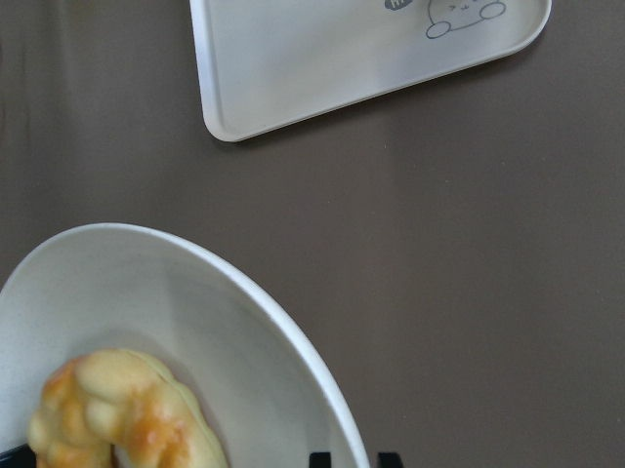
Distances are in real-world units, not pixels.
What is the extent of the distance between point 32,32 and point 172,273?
0.56m

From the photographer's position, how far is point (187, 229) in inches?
17.76

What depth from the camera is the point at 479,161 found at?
0.34 metres

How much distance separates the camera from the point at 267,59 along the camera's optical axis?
42.1 centimetres

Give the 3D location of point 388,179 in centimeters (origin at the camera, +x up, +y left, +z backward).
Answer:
(4.3, -6.1, -36.8)

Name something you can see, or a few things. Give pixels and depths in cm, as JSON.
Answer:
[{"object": "donut", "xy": [117, 415], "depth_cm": 18.4}, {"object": "plate", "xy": [195, 292], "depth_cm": 18.7}, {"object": "cream tray", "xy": [322, 58], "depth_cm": 39.6}]

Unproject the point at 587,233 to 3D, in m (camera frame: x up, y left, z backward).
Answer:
(-0.001, -0.187, -0.309)

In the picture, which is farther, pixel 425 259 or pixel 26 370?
pixel 425 259

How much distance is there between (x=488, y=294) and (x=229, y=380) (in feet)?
0.72

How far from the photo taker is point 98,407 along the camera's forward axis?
0.19 meters

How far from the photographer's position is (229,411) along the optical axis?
0.612 feet

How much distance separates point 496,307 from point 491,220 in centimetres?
6.4

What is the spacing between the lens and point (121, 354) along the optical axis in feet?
0.63

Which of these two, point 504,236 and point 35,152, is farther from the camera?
point 35,152

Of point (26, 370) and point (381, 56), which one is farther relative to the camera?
point (381, 56)

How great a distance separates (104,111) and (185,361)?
1.356 feet

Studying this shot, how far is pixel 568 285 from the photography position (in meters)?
0.31

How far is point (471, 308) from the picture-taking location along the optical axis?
0.34 meters
